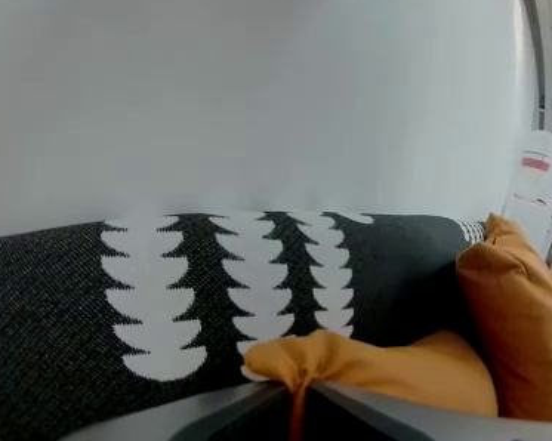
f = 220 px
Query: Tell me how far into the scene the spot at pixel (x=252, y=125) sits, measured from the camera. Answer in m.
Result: 0.144 metres
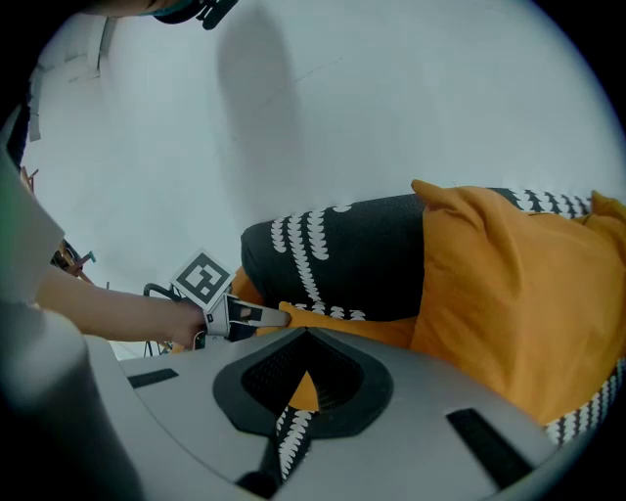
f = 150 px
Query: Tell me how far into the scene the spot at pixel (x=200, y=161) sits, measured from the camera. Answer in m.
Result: 0.396 metres
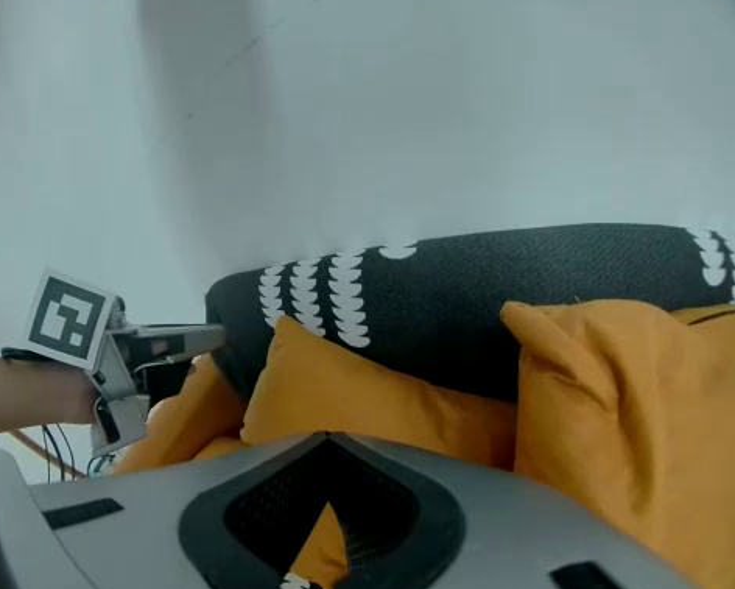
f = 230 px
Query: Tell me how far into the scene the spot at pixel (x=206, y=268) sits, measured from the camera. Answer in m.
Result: 0.356 metres
